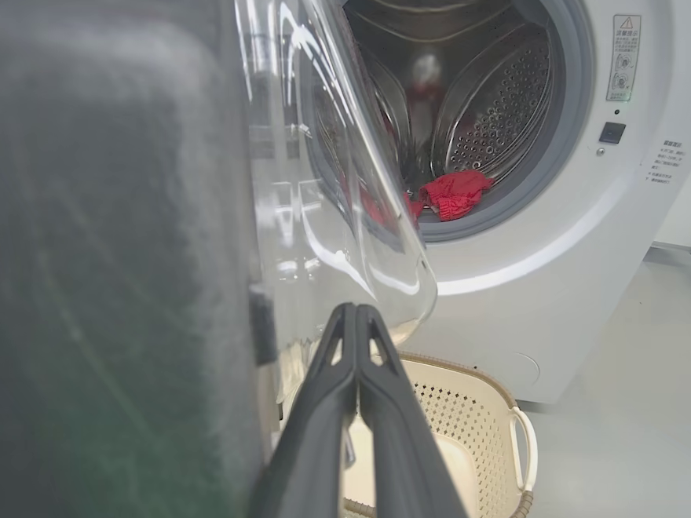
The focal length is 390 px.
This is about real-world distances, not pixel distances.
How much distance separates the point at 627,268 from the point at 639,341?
0.455 meters

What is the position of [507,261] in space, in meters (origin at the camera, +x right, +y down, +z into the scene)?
(0.199, 0.003, 0.467)

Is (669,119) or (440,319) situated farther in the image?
(440,319)

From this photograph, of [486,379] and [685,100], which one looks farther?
[486,379]

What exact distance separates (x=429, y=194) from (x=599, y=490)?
0.470m

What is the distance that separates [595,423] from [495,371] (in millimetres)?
209

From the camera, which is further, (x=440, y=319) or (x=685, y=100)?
(x=440, y=319)

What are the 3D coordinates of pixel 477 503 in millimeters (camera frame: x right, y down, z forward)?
(167, 309, 486)

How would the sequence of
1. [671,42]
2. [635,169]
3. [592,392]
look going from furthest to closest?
[592,392]
[635,169]
[671,42]

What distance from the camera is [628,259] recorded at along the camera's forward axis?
0.434 meters

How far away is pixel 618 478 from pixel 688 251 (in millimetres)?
774

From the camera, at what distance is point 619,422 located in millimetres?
610

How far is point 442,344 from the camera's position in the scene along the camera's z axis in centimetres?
54.6

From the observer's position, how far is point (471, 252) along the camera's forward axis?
1.538 feet

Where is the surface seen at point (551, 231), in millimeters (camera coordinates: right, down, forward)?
(238, -31, 436)

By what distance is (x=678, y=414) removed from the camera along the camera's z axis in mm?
631

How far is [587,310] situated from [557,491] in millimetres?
253

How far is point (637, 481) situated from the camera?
0.532 meters

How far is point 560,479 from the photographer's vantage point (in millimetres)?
530

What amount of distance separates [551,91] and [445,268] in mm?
230

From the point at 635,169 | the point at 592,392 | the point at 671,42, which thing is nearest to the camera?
the point at 671,42

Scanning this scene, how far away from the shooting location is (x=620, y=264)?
0.438 m

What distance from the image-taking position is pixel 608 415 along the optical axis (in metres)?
0.620
